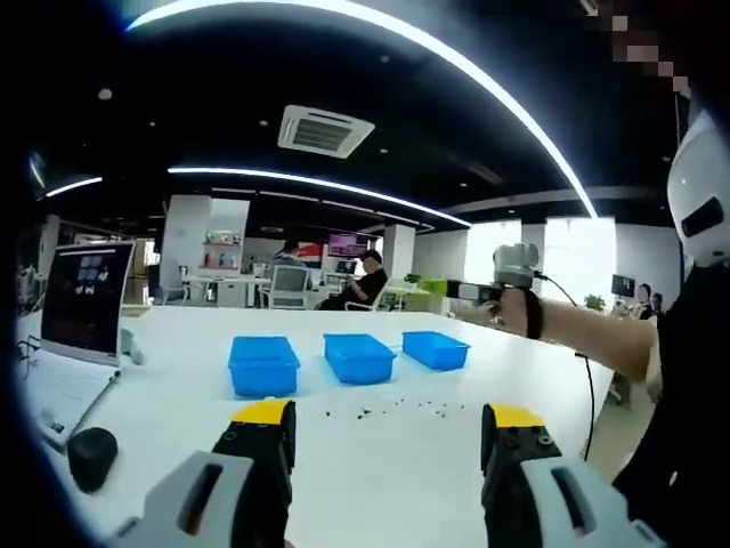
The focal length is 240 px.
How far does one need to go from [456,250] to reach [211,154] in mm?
4930

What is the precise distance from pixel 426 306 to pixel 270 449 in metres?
4.88

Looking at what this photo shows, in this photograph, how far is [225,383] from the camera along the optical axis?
0.33 meters

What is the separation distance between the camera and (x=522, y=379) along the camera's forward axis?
0.48 meters

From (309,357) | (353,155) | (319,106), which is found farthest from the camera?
(353,155)

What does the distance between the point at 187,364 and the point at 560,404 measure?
2.456ft

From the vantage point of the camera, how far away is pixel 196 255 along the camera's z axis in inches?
143.33

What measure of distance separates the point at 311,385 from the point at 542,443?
399 mm

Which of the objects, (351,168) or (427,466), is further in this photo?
(351,168)

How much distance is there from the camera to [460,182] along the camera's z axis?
3312 millimetres

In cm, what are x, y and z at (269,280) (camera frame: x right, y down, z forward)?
(-132.3, -17.1, 259.9)

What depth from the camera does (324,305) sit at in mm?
2689

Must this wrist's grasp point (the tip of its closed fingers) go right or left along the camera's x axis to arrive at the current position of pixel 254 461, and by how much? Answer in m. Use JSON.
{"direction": "left", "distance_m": 0.038}

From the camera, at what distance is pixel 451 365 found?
54.8 cm

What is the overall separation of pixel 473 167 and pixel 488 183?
0.55 meters

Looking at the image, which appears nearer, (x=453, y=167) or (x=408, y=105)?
(x=408, y=105)

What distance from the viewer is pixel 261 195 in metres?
4.36

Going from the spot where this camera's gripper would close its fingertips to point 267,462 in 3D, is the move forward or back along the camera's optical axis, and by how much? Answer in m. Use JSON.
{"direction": "back", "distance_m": 0.068}

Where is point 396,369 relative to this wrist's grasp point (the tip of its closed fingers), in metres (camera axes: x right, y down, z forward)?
(0.033, 0.116, 0.396)

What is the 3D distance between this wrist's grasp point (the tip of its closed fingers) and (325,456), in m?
0.18

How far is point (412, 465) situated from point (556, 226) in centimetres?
496.1

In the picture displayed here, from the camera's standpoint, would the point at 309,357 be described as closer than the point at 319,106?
Yes

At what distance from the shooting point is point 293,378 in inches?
14.04

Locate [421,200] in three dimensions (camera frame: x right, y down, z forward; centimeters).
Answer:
(73.9, -180.0, 430.3)

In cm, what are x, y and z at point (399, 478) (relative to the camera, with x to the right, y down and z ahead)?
(1.8, 19.3, 19.8)

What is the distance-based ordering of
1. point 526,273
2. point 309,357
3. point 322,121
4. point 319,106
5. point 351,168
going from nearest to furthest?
point 526,273
point 309,357
point 319,106
point 322,121
point 351,168

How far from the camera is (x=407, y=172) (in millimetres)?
3242
